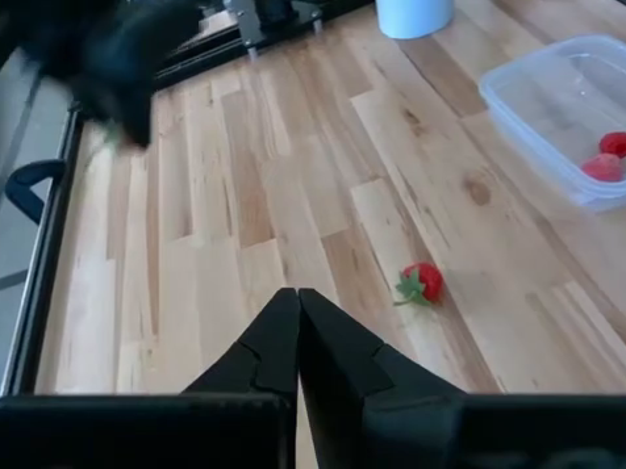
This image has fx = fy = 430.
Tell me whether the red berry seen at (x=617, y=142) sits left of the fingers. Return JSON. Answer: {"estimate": false}
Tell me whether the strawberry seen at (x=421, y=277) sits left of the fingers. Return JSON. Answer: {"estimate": false}
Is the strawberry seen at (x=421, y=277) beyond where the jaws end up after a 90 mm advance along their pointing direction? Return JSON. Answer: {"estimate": true}
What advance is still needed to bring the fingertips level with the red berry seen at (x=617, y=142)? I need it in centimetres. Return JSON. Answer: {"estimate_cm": 28}
